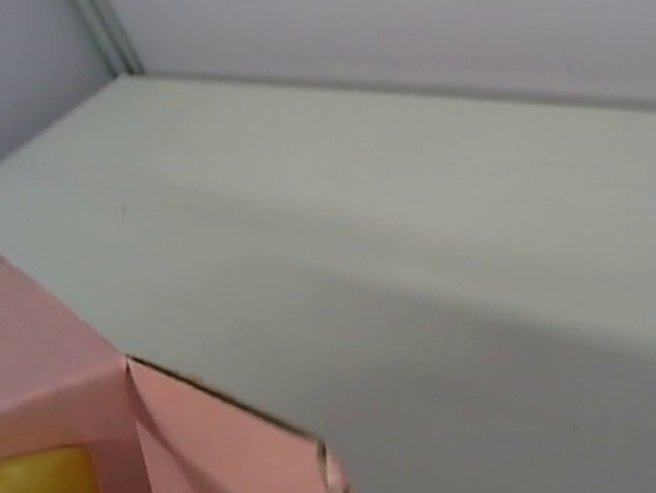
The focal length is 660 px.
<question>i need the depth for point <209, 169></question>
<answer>57.2 centimeters</answer>
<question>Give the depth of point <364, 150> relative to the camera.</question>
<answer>52.2 centimeters</answer>
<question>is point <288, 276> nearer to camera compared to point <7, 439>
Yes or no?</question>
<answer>No</answer>
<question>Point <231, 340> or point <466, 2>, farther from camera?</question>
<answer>Point <466, 2></answer>
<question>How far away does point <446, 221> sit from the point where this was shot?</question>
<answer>43.2 centimeters</answer>
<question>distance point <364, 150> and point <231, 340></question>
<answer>19.3 centimeters</answer>
